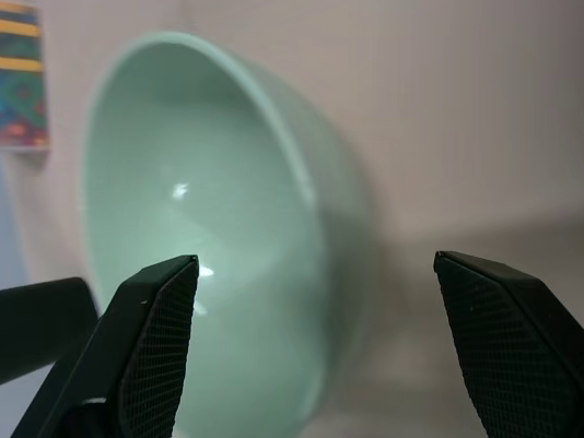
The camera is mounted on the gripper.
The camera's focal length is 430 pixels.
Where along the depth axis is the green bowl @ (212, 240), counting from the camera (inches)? 7.7 inches
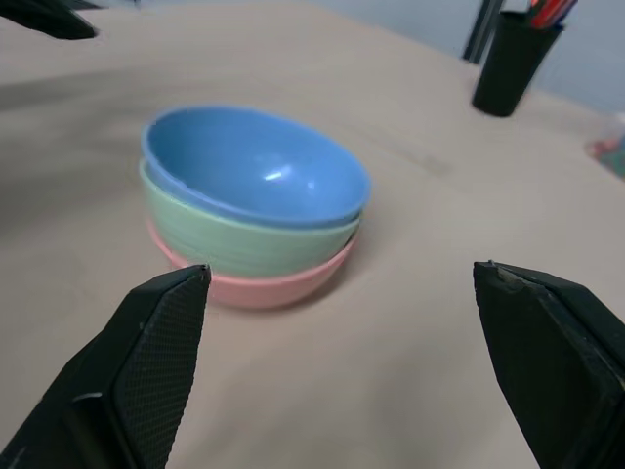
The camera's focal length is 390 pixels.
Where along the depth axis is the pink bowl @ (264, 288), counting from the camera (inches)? 8.1 inches
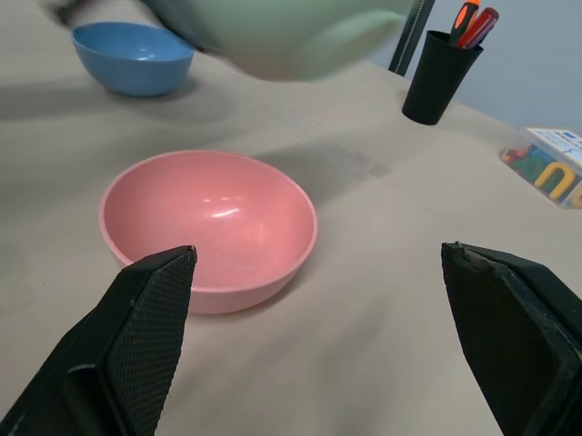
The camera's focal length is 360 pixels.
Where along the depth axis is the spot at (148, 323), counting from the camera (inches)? 2.8 inches
